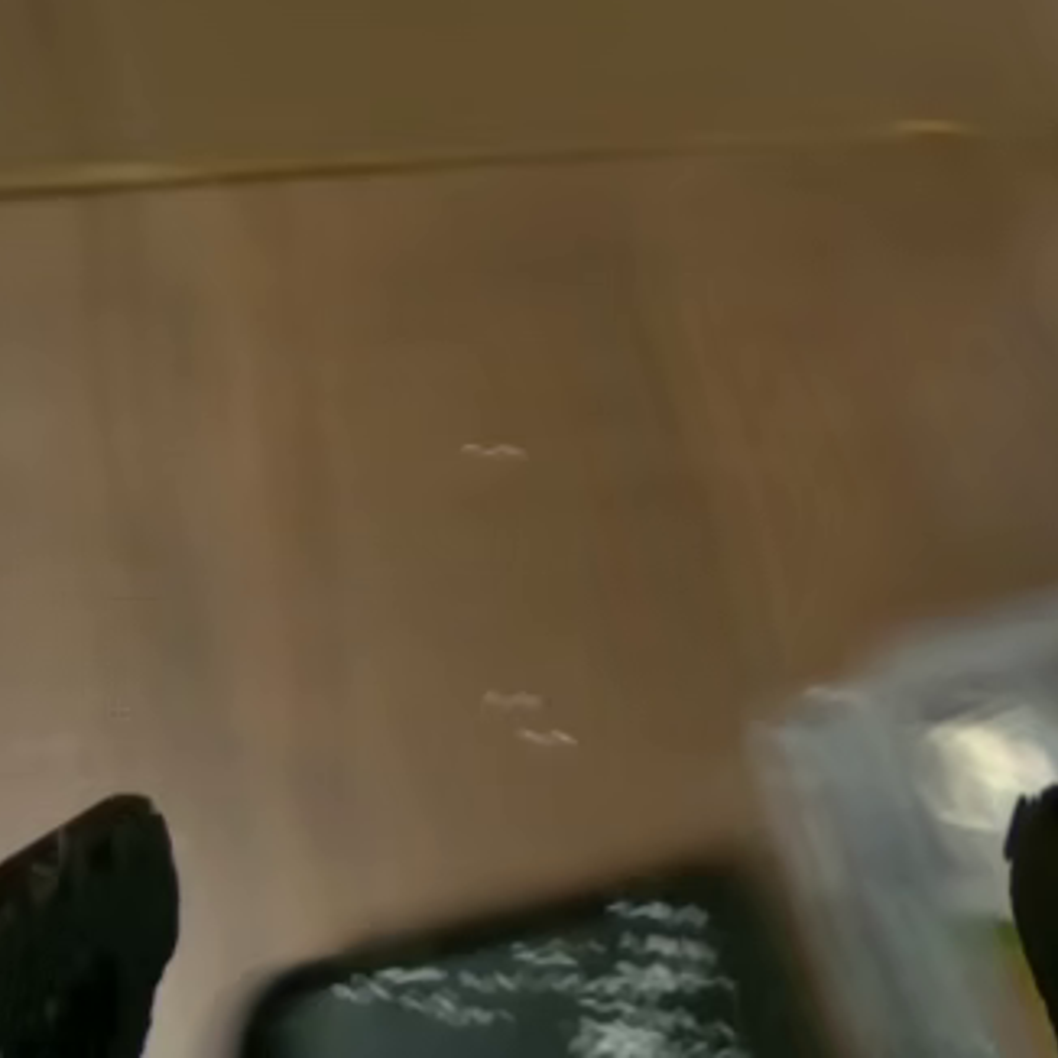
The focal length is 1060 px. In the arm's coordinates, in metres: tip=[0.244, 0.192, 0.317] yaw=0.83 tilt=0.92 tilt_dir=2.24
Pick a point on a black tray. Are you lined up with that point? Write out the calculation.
Black tray: pixel (511, 991)
Going straight down, the gripper lands at: (389, 947)
Offset right in the picture ≈ 0.045 m
Offset up in the picture ≈ -0.015 m
Picture right, in the arm's axes = (cos(yaw), sin(yaw)) = (cos(0.83), sin(0.83)) = (0.675, 0.738)
Picture up, in the arm's axes = (-sin(yaw), cos(yaw)) = (-0.738, 0.675)
Move = offset right × picture right + offset up × picture up = 0.045 × (0.675, 0.738) + (-0.015) × (-0.738, 0.675) = (0.041, 0.023) m
Goal = tip + move = (0.244, 0.192) + (0.041, 0.023) = (0.285, 0.215) m
Distance to move = √(0.041² + 0.023²) = 0.047 m
Lined up (within 0.02 m)? 0.047 ≥ 0.02, so no
